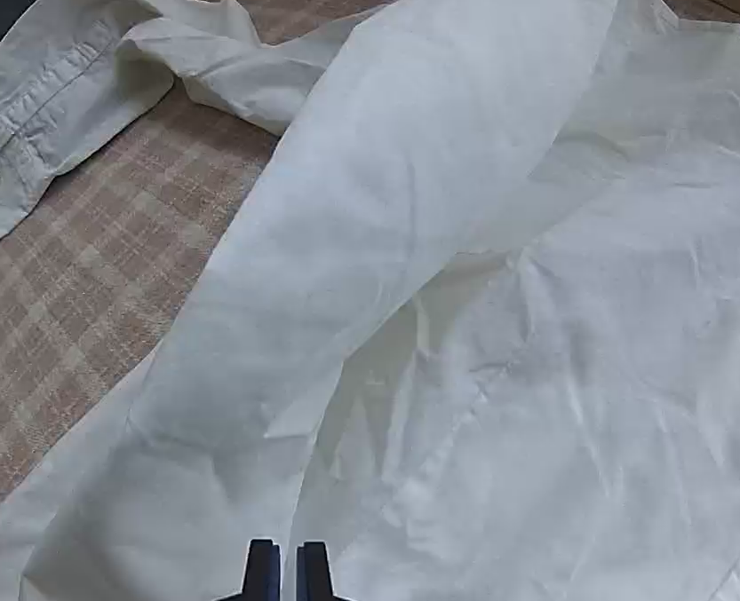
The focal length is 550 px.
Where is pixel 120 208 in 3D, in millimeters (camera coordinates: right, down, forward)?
(-123, -51, 255)

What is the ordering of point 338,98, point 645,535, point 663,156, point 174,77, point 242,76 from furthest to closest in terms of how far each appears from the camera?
point 174,77, point 242,76, point 663,156, point 338,98, point 645,535

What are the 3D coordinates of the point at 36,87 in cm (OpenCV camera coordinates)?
(-19.6, -14.5, 27.7)

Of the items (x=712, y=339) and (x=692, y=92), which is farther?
(x=692, y=92)

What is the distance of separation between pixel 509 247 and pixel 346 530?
0.10m

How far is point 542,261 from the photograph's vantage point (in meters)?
0.17

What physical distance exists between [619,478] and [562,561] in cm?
2.8

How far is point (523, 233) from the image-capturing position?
17.8 centimetres

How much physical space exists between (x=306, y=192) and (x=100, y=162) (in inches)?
8.03

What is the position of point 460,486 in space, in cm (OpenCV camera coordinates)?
(2.5, 4.9, 13.9)

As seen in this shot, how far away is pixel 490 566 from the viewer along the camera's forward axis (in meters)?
0.12

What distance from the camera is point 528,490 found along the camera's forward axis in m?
0.14

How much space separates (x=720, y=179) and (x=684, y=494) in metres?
0.13

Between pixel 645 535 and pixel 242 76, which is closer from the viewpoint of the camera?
pixel 645 535

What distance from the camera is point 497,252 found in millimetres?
173

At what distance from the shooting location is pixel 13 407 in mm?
209

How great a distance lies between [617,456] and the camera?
0.446ft

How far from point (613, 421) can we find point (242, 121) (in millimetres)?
214

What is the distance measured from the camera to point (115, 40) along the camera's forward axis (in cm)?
28.1

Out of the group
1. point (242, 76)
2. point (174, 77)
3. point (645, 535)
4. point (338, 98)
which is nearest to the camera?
point (645, 535)

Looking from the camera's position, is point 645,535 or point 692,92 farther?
point 692,92

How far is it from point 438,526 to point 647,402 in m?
0.07

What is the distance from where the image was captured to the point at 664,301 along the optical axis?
16.3cm
